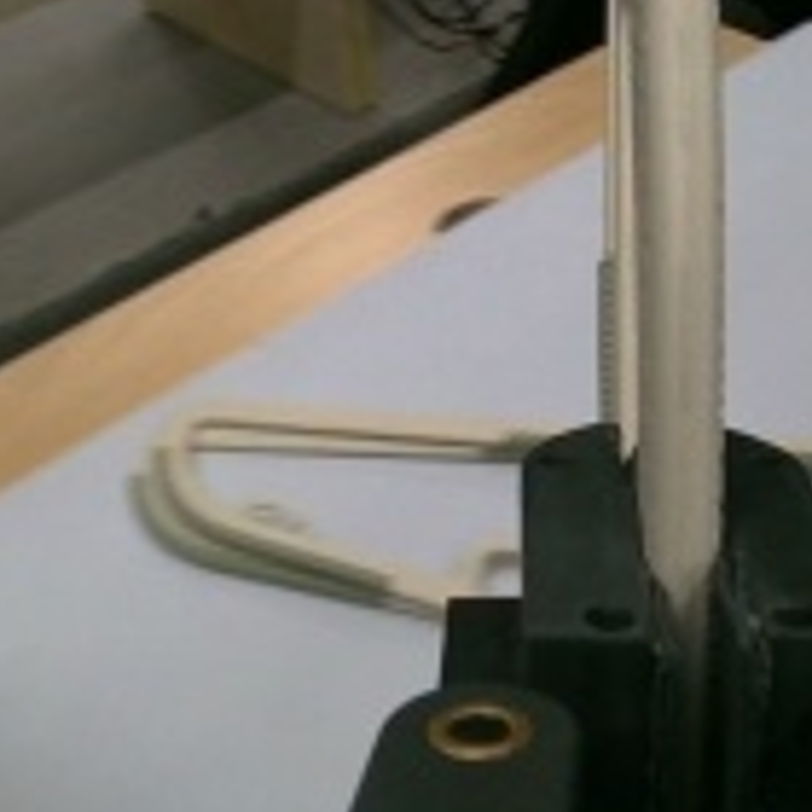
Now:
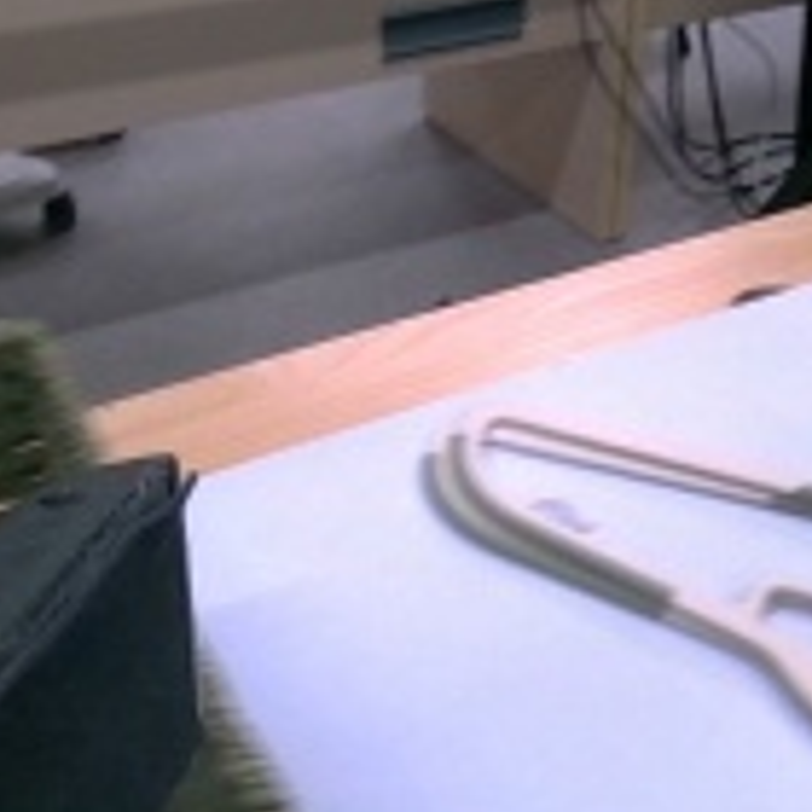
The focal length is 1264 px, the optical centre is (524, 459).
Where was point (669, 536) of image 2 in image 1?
[384, 516]
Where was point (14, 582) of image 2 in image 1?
on the gripper
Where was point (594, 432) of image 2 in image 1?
[301, 413]
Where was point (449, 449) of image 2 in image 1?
[156, 466]
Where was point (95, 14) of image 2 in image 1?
out of view
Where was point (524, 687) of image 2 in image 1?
[258, 711]
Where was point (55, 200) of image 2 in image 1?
out of view
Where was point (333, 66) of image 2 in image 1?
out of view
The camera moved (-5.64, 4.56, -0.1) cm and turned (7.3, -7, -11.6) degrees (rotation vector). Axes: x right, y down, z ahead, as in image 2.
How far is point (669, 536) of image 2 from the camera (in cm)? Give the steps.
In image 1: (384, 516)
Lens distortion: small
Corrected for the turn = (384, 516) rotated by (-7.3, 7, 11.6) degrees = (512, 663)
Parallax in x = 512 - 669 = -157 px
Pixels from centre = 512 - 524 = -12 px
Depth = (focal length * move right - pixels from centre * move ahead) / parallax = (1264 * (-5.64) - (-12) * (-0.1)) / (-157) = (-7128.96 - 1.2) / (-157) = -7130.16 / (-157) = 45.4 cm
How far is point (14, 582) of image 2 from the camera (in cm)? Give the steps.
In image 1: it moves with the camera, so can't triangulate
Estimated depth ≈ 7.8 cm
